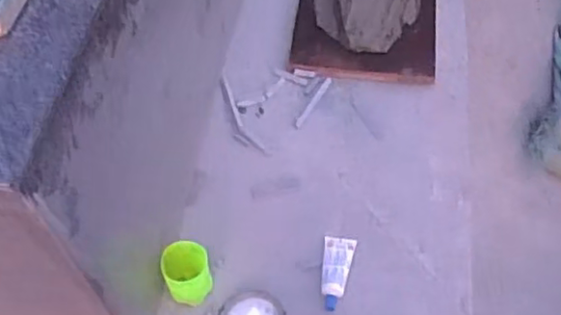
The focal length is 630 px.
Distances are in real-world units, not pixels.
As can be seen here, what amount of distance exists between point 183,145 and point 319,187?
0.219 metres

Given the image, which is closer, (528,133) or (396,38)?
(396,38)

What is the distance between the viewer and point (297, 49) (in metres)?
1.132

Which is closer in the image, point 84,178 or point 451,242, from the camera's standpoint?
point 84,178

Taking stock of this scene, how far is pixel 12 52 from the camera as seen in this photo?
0.553 m

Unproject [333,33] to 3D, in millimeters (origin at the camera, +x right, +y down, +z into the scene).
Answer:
(97, -226, 1136)

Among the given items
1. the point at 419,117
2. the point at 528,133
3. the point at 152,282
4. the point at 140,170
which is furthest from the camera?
the point at 528,133

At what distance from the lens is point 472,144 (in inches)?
74.58

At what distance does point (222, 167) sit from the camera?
997 millimetres

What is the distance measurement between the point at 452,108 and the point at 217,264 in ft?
1.541

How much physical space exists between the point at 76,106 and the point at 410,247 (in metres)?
0.549

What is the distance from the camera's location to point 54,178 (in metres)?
0.534

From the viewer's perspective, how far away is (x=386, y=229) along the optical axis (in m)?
0.945

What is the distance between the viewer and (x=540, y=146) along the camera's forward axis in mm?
1888

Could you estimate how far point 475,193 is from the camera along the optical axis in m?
1.821

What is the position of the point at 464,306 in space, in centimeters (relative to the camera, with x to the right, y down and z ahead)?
(25.8, 20.9, 87.8)

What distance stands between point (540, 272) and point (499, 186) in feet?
0.888

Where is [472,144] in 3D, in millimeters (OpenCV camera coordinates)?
(591, -41, 1894)

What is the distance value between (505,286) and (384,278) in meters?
0.944

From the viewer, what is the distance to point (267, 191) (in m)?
0.982

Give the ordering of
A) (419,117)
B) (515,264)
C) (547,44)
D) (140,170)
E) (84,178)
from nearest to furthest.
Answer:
(84,178), (140,170), (419,117), (515,264), (547,44)

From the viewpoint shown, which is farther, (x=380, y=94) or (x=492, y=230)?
(x=492, y=230)

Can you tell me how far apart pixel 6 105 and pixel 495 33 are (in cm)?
185.1
